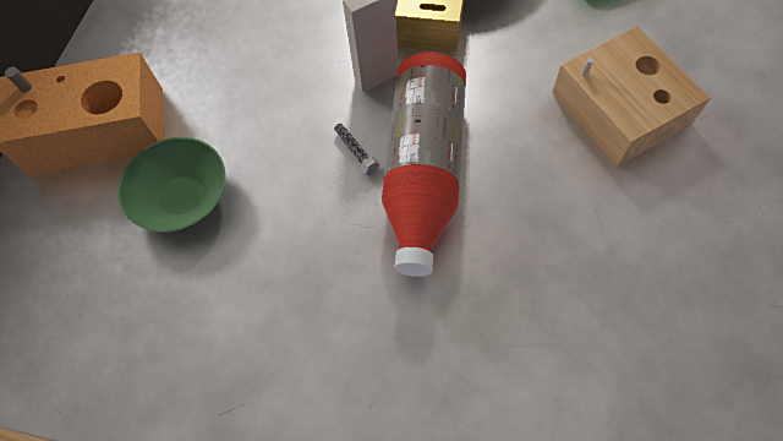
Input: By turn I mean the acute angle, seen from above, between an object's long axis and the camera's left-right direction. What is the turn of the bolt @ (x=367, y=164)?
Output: 55°.
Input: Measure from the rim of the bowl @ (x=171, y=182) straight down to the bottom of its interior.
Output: 2.3 centimetres.
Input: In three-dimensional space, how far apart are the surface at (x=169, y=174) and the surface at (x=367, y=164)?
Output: 18.6 centimetres.
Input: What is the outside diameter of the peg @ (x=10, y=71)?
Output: 1.1 centimetres.
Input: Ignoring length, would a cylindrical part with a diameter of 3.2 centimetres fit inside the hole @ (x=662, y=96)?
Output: Nope.
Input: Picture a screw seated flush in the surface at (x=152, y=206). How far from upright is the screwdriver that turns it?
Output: 32°.
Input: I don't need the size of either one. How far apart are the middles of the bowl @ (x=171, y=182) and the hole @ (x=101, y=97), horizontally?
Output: 9.6 centimetres.
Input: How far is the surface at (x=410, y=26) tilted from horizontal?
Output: 90°.
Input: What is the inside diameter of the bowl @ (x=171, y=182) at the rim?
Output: 9.1 centimetres.
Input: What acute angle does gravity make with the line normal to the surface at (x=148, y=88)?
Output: 90°.
